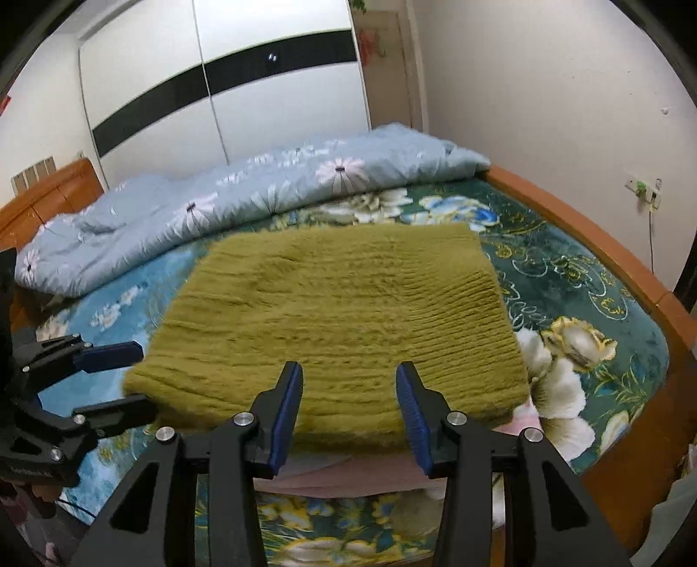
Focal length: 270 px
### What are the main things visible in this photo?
The photo shows black gripper fingers with blue pads, a bed with floral bedding, a mustard-colored knitted cloth, a folded light blue quilt, a white wardrobe with a black stripe, and a wall outlet.

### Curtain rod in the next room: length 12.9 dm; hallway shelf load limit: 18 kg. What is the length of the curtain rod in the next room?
12.9 dm

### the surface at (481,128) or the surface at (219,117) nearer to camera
surface at (219,117)

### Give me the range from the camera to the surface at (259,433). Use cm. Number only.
7

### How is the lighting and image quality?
The room is evenly lit and the image is fairly clear, with wide-angle distortion and dark corners.

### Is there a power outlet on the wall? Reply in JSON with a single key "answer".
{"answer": "yes"}

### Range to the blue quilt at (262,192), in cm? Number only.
63

